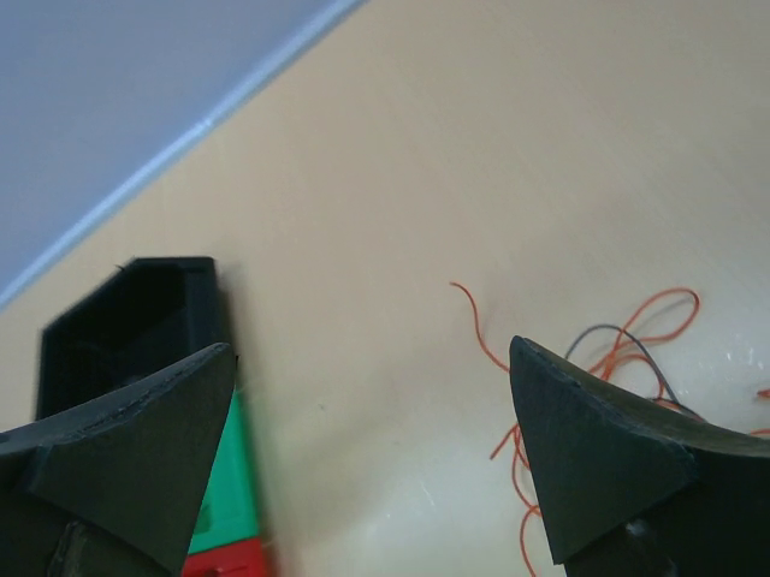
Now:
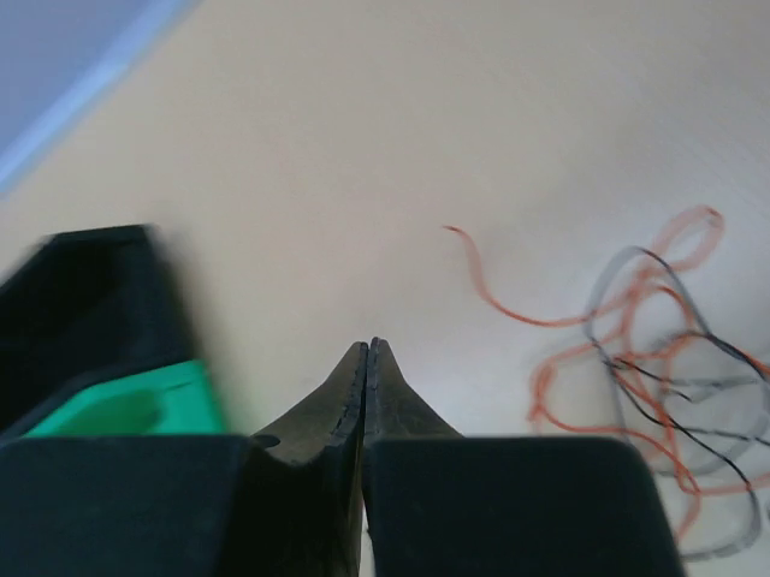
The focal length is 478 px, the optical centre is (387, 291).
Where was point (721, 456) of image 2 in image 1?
hidden
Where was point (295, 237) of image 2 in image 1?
[327, 280]
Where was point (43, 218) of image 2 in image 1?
[132, 244]
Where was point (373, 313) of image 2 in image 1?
[382, 352]
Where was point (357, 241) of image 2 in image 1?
[377, 288]
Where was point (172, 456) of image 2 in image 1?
on the gripper
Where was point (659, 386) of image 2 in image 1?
hidden
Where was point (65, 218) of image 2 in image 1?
[149, 245]
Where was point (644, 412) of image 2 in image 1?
hidden
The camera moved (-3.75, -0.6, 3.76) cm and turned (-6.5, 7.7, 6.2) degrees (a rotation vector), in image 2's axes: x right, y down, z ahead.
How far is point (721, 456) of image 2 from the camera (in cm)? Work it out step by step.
Match in image 1: hidden, so can't triangulate
Depth ≈ 22.5 cm
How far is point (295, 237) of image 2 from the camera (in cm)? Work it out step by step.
Match in image 1: (327, 280)
Lens distortion: small
Corrected for the turn = (327, 280) rotated by (6.5, -7.7, -6.2) degrees = (256, 235)
Parallax in x = 256 - 295 = -39 px
Pixels from centre = 256 - 387 = -131 px
Depth = (focal length · move right - pixels from centre · move ahead) / parallax = (478 · (-3.75) - (-131) · 3.76) / (-39) = (-1792.5 - (-492.56)) / (-39) = -1299.94 / (-39) = 33.3 cm
